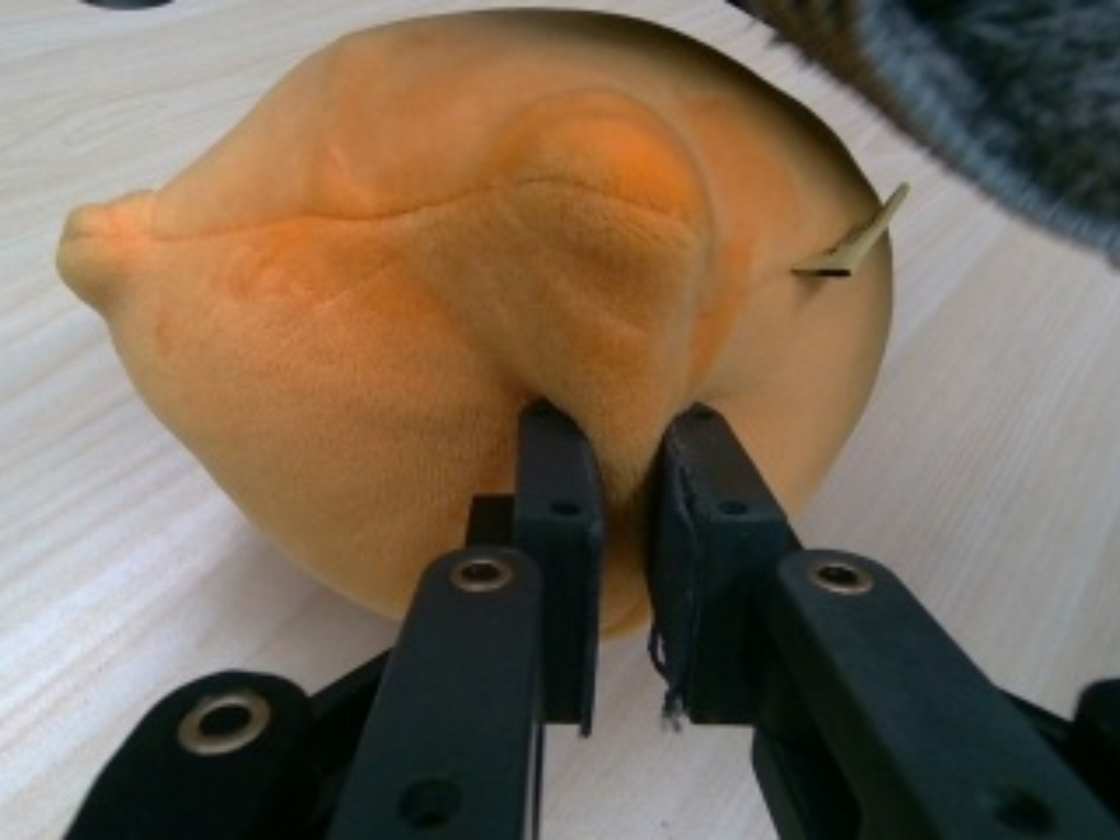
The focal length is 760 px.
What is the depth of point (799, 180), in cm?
10.4
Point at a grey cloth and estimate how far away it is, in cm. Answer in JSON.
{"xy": [1104, 106], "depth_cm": 8.7}
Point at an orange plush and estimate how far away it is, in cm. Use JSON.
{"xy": [516, 208], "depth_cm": 8.5}
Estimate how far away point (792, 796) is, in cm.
7.0
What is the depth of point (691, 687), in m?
0.080
